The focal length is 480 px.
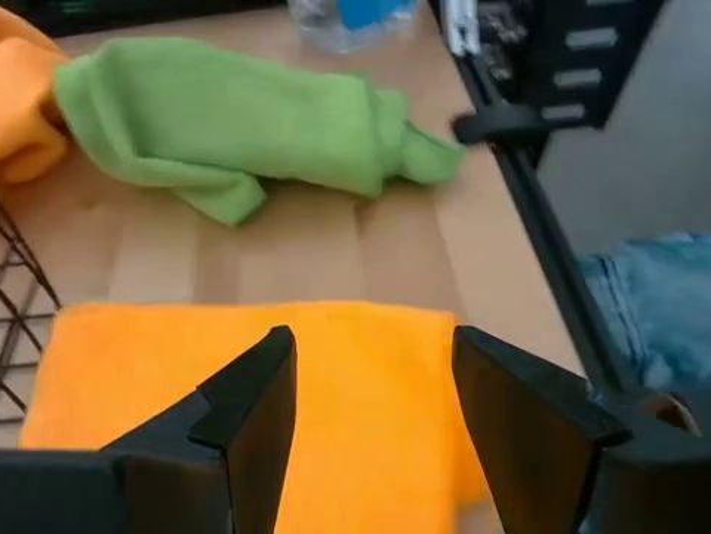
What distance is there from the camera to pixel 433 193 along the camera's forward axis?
29.3cm

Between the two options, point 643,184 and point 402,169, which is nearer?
point 402,169

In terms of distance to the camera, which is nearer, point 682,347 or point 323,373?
point 323,373

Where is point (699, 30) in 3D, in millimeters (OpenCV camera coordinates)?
(1281, -881, 1859)

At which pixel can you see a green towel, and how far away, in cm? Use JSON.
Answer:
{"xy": [237, 120], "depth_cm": 26.1}

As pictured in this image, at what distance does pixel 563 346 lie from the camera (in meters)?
0.232

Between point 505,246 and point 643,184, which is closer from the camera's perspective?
point 505,246

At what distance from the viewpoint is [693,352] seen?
405 mm

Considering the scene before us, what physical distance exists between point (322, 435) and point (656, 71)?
200.0 centimetres

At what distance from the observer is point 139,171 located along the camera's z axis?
0.259 metres

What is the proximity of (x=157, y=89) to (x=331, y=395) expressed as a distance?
7.46 inches

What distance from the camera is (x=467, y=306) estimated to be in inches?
9.72

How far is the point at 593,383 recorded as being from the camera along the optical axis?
221 millimetres

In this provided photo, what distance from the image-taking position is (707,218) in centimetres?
132.3

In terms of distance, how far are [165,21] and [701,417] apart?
484 millimetres

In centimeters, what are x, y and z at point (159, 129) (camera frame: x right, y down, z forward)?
(-10.8, -7.5, 25.8)

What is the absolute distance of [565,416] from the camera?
2.61 inches

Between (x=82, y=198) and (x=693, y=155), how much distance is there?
1.676m
